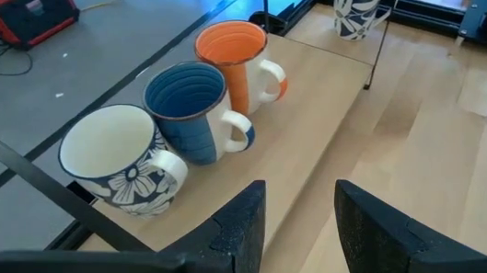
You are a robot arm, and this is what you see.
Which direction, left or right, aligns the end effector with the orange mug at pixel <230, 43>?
left
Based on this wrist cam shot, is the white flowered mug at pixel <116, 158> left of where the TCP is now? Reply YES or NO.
YES
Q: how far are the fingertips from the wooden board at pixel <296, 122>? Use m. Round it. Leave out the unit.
0.30
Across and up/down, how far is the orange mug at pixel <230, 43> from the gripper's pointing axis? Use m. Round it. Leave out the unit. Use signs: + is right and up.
[-0.06, 0.04]
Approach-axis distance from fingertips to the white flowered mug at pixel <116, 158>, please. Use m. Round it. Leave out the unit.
0.16
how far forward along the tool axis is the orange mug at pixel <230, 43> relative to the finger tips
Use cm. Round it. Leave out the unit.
30
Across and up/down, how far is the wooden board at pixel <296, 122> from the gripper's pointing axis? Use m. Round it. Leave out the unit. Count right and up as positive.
[0.02, -0.06]
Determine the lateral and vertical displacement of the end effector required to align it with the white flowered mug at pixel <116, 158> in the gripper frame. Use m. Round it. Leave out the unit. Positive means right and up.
[-0.15, -0.06]
